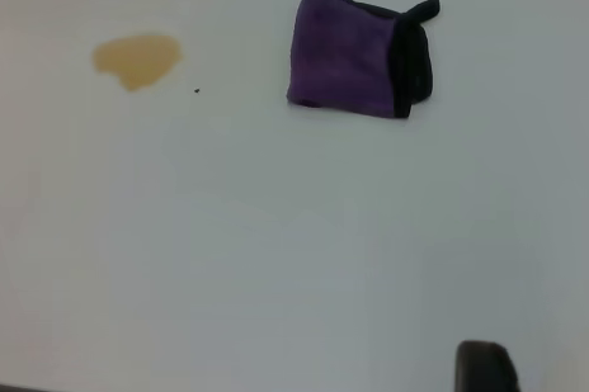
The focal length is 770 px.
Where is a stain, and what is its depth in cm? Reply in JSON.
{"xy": [138, 58], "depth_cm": 61.5}
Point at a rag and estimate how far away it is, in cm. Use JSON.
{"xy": [349, 53], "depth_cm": 60.7}
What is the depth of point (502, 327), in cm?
50.0
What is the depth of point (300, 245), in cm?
52.9
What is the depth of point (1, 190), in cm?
54.8
